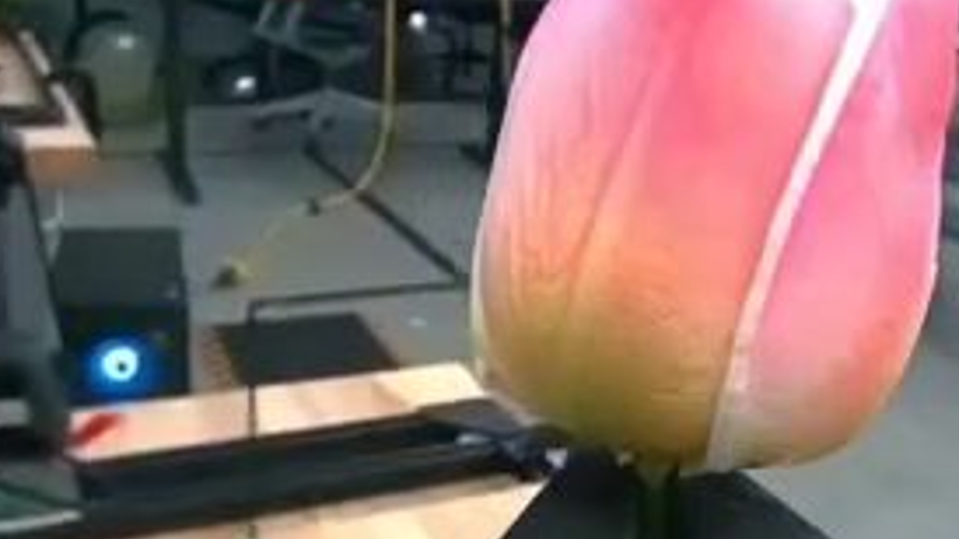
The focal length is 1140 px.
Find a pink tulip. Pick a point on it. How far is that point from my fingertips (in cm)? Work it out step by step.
Where the fingertips would meet: at (671, 498), depth ≈ 10.9 cm
Pink tulip: at (712, 215), depth ≈ 9.2 cm
Ahead = object depth − fingertip depth = 9.2 − 10.9 = -1.7 cm
Right of the fingertips ≈ 0.2 cm
Down from the fingertips ≈ -2.6 cm
Total distance = √(ahead² + right² + down²) = √((-1.7)² + 0.2² + (-2.6)²) = 3.1 cm
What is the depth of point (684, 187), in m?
0.092
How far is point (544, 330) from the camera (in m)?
0.098
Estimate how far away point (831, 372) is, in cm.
9.6
